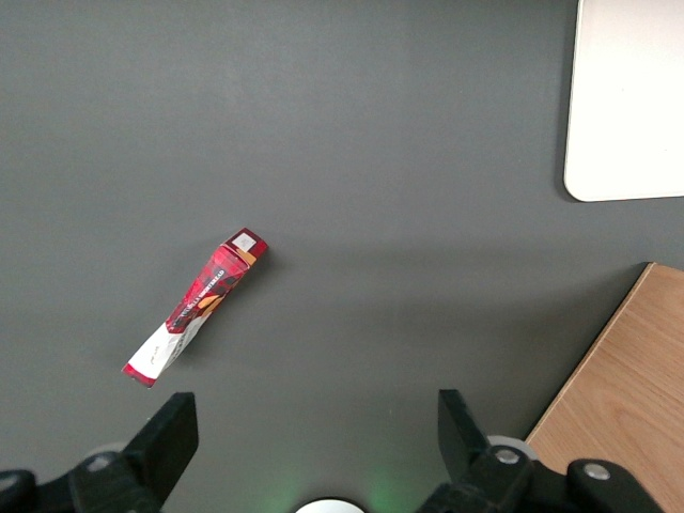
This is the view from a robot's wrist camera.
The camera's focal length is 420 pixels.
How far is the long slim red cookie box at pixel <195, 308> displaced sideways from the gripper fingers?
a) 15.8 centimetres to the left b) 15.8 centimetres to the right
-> a
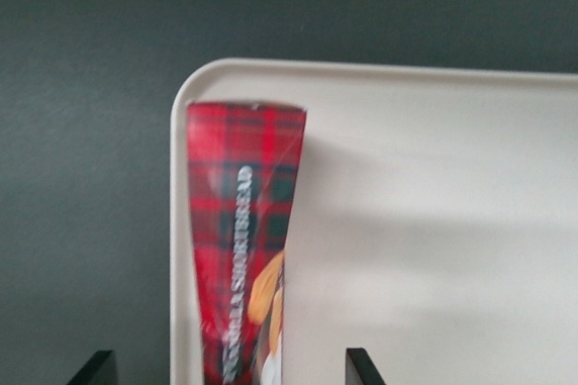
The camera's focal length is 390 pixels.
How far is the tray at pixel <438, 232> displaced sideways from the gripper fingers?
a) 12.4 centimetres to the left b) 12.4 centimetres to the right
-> b
